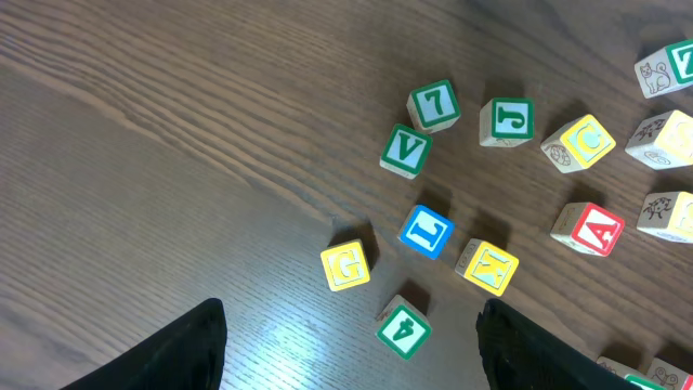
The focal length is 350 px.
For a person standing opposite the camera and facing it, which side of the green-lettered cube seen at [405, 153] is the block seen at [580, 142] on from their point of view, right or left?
left
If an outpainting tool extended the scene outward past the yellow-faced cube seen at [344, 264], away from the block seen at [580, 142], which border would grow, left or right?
left
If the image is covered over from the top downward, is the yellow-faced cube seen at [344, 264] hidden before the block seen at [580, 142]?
no
